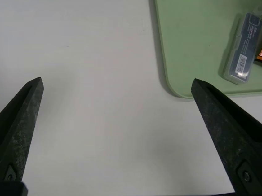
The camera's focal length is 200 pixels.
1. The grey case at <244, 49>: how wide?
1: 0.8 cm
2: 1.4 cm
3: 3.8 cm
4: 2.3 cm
3: 3.8 cm
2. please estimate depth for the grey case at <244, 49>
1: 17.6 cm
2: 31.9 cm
2: 31.9 cm
